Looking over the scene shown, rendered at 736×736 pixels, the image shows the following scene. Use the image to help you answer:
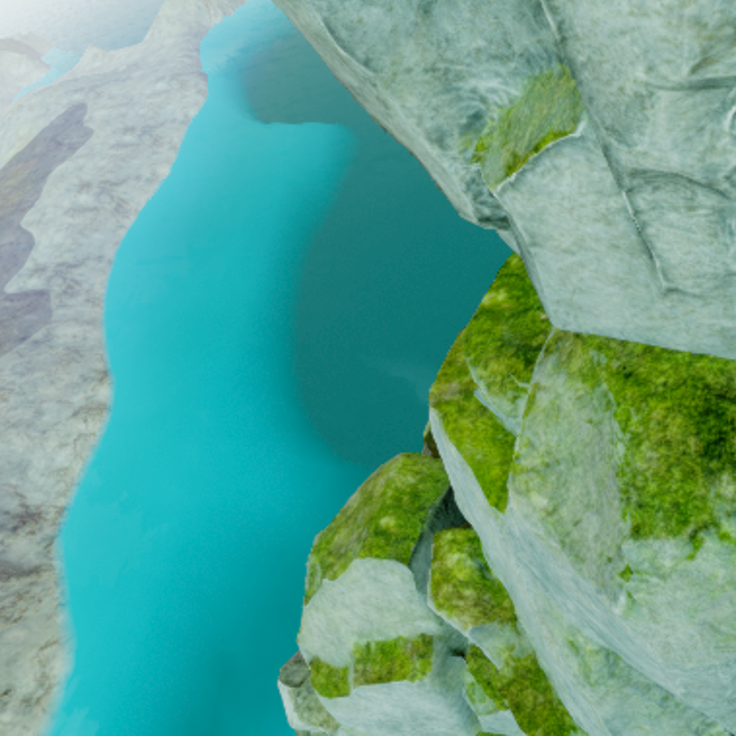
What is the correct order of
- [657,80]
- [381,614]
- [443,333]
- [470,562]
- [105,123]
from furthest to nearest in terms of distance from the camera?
[105,123] → [443,333] → [381,614] → [470,562] → [657,80]

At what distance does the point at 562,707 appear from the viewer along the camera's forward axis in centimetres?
719

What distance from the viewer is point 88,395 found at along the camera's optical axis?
3019cm

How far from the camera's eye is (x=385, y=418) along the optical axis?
110ft

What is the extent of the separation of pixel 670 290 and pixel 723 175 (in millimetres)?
1016

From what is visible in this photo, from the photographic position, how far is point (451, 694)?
34.9 ft

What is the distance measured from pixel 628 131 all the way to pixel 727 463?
2.06m

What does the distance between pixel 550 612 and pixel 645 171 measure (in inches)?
188

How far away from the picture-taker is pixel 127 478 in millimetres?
27290

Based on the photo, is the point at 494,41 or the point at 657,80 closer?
the point at 657,80

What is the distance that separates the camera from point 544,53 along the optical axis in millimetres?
2714

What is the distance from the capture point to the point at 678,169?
2119 mm

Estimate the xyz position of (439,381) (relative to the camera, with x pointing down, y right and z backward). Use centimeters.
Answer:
(11, 80, -707)

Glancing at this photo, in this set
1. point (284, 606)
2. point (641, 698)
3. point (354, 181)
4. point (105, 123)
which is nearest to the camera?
point (641, 698)

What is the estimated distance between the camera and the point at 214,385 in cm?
2966

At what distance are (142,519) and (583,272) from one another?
25.4m

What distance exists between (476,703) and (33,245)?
38.2 m

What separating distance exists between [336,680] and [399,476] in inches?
156

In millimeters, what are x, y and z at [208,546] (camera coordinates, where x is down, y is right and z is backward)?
(6680, -6138, -25075)

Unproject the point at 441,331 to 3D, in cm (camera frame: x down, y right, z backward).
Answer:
(-245, 452, -3818)

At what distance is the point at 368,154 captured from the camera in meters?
43.6

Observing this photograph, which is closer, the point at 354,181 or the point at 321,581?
the point at 321,581
